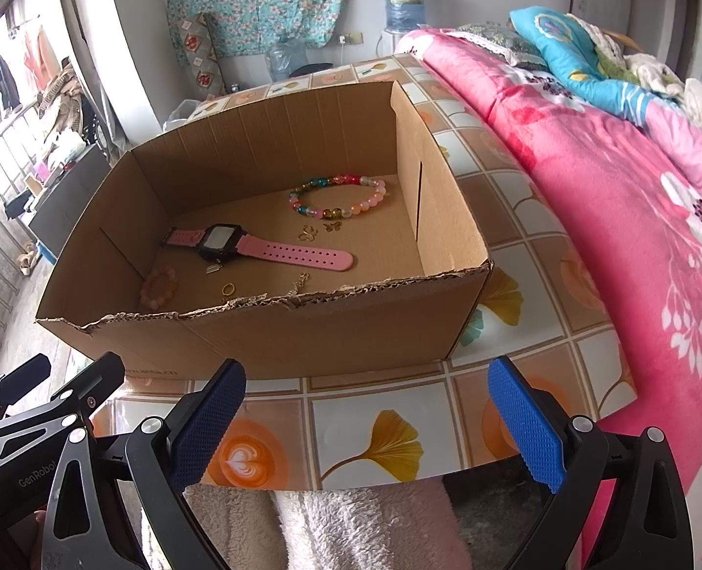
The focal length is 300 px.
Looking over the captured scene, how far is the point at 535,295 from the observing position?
205mm

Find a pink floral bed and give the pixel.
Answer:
(628, 213)

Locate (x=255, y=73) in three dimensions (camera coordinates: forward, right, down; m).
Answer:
(1.637, -0.684, -1.452)

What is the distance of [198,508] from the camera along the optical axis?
178mm

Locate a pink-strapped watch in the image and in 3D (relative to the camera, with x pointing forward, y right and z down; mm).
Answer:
[243, 247], at (271, -102, -35)

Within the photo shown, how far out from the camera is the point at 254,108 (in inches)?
9.65

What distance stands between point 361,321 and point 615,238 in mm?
268

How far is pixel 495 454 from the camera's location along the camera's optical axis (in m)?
0.16

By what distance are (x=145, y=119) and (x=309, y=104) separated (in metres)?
1.78

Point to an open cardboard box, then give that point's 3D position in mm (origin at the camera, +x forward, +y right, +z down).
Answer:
[310, 329], at (135, -18, 20)

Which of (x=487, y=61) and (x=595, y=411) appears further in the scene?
(x=487, y=61)

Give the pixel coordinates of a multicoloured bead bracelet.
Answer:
[340, 198]

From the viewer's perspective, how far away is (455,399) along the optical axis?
0.602 ft

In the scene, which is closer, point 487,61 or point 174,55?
point 487,61

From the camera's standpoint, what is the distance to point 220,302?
9.93 inches

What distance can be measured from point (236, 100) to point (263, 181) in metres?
0.41

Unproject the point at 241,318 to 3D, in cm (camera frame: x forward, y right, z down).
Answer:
(12.0, -4.6, 1.4)

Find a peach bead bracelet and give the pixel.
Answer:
(160, 288)

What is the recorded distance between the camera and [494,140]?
316 millimetres

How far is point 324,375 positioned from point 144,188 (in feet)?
0.97

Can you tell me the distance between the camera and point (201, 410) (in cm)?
7.7
